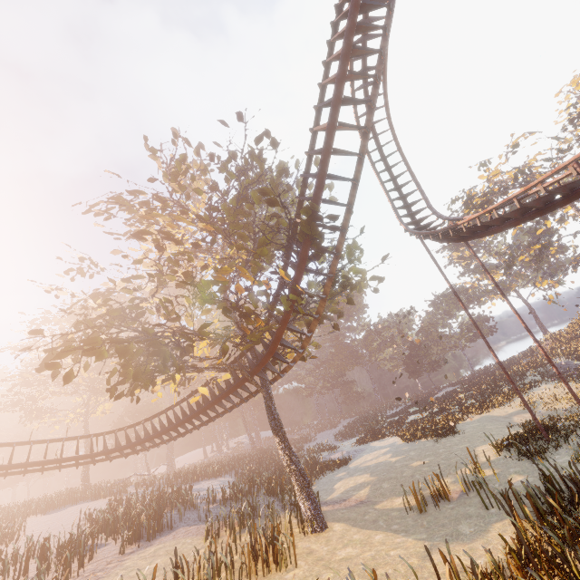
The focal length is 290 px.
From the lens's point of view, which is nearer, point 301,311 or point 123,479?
point 301,311

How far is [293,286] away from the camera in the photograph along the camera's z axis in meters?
11.4

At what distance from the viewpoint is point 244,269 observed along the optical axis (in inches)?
428

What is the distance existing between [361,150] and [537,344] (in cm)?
1293

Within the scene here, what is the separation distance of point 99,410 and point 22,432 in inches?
908

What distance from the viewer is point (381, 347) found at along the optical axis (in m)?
63.9

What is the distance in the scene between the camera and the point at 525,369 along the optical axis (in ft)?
116

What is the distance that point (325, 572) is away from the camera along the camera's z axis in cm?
868

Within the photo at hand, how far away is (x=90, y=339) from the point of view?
33.0 feet

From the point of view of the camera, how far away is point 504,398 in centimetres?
2525

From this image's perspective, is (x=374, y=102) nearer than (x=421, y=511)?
Yes

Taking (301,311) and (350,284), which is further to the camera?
(350,284)

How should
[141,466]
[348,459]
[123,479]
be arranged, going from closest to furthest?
[348,459], [123,479], [141,466]

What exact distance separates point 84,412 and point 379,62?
47.0 meters

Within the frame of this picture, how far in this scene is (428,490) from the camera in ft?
43.9

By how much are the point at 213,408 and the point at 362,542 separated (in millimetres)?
10584

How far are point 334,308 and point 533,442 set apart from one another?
416 inches

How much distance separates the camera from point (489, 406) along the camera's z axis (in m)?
23.8

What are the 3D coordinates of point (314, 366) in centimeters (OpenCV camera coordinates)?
(651, 2075, 7856)

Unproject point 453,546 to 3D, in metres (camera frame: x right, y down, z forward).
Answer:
(4.87, 7.61, 8.62)

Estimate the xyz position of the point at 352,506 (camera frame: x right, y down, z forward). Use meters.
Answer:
(3.06, 10.66, 14.30)

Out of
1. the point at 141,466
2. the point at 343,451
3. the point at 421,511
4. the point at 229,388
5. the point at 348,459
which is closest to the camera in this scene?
the point at 421,511

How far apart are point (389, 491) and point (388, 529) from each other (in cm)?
439
